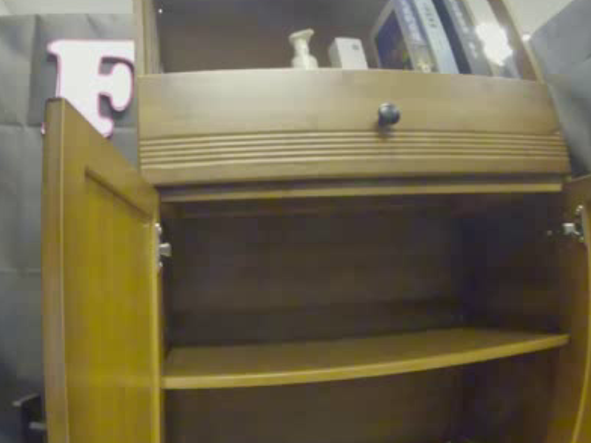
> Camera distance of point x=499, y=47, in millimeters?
731 mm
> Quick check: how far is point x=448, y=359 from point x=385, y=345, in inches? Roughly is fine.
6 in
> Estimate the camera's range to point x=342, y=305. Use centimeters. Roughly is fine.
84 cm
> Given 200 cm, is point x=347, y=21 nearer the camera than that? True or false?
true
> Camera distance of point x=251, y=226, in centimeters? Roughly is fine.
82 cm
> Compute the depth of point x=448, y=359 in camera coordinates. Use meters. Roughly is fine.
0.57 m
